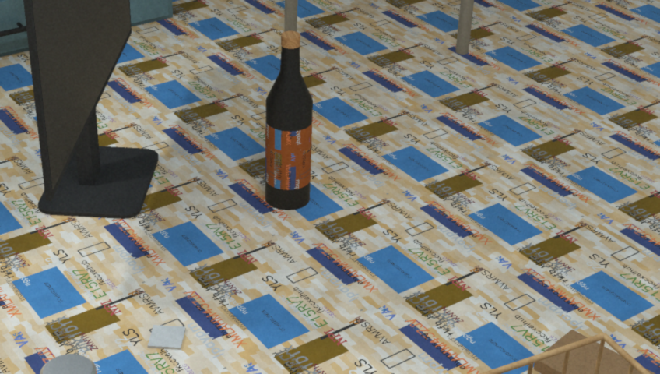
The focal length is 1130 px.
How far from the camera would you say the surface at column 310, row 125 is?
Around 6.0 ft
Is the surface at column 307, row 138 nearer the camera than the tile seen at column 166, row 336, or is it the reverse?
The tile seen at column 166, row 336
Kindly provide the distance between the surface at column 307, row 138 and the tile seen at column 166, row 336.
Around 1.4 ft
Give me the depth of the bottle seen at column 289, row 132.
Around 5.9 ft
how far away is the surface at column 468, row 348 from the camera in this shot
Around 5.2 ft
